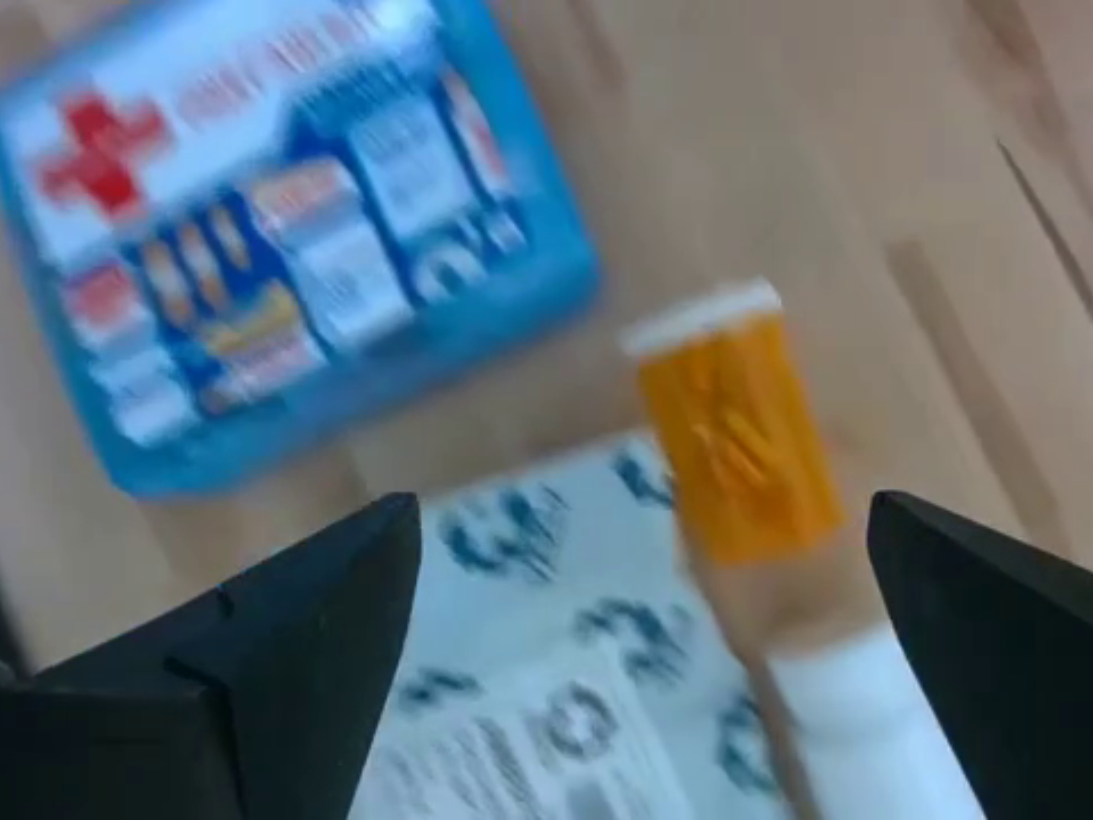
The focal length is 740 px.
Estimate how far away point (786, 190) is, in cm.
22.5
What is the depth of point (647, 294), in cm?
23.1
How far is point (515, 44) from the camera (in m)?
0.24
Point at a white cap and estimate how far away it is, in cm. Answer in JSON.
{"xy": [704, 320], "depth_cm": 18.5}
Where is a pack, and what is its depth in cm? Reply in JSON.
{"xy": [552, 661], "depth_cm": 18.6}
